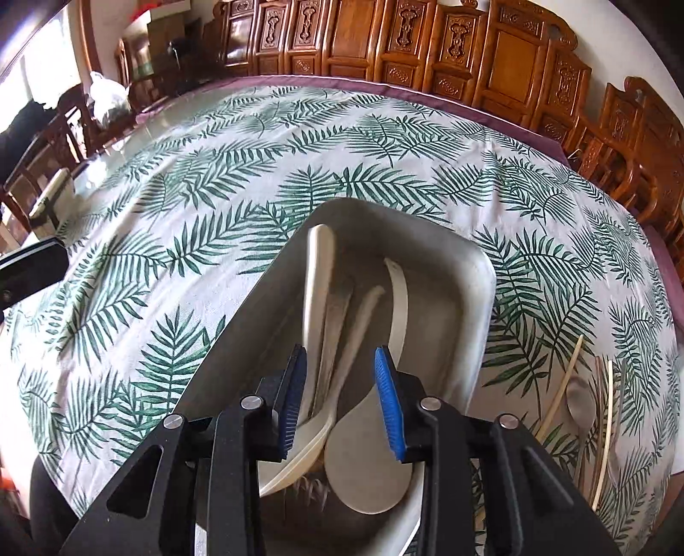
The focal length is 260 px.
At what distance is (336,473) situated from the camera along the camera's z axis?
111 millimetres

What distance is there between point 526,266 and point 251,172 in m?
0.318

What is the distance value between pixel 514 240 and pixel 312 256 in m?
0.215

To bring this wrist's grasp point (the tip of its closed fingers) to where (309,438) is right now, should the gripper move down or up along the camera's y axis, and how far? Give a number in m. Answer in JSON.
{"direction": "down", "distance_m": 0.043}

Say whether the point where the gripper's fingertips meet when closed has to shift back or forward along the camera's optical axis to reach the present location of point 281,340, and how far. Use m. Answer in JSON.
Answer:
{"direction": "forward", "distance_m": 0.042}

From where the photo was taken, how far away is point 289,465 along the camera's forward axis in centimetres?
11.5

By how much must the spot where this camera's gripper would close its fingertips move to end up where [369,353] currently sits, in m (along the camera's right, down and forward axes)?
(0.018, 0.006, 0.039)

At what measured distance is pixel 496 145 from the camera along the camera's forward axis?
0.354 meters

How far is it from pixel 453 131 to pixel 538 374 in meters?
0.400

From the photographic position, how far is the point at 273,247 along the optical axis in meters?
0.217

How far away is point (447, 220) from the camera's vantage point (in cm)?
23.8

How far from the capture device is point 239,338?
0.131 metres

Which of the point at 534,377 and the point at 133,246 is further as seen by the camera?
the point at 133,246

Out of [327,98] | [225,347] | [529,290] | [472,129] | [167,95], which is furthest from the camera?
[167,95]

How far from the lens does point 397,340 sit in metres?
0.162

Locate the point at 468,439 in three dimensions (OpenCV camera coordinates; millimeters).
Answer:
(37, 44, 61)

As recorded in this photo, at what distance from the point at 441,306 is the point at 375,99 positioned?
1.520 ft

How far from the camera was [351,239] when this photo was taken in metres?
0.190

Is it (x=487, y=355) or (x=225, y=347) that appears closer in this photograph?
(x=225, y=347)

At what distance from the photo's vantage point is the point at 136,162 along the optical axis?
336 millimetres

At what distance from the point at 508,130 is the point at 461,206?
0.797m

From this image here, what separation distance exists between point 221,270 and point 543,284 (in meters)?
0.298

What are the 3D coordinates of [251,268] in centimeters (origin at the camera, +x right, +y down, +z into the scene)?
(-7.3, -1.6, 20.6)

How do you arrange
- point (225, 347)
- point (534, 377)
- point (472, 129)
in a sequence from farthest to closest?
point (472, 129)
point (534, 377)
point (225, 347)

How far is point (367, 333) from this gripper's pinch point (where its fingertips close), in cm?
5.0

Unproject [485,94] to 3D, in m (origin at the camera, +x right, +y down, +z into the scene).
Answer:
(0.590, -0.790, 0.731)

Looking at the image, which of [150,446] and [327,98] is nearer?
[150,446]
